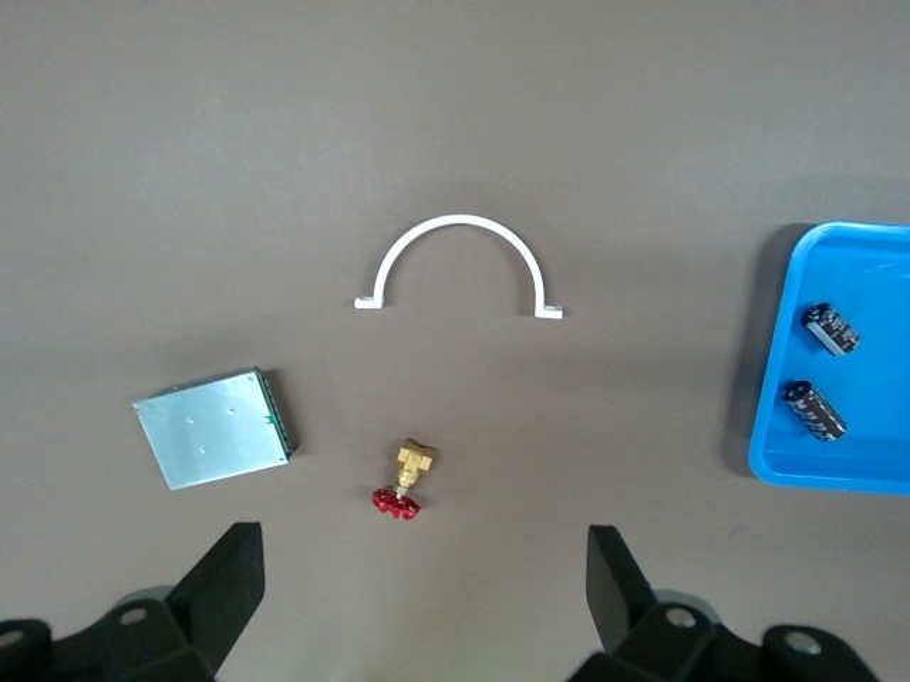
Prompt: Say how the jaws should travel, in their own frame, to arrive at the white curved clip. In centimeters, please. Answer in JSON. Positive means left and up and forward.
Response: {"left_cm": 7.0, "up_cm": 7.3, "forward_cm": 36.4}

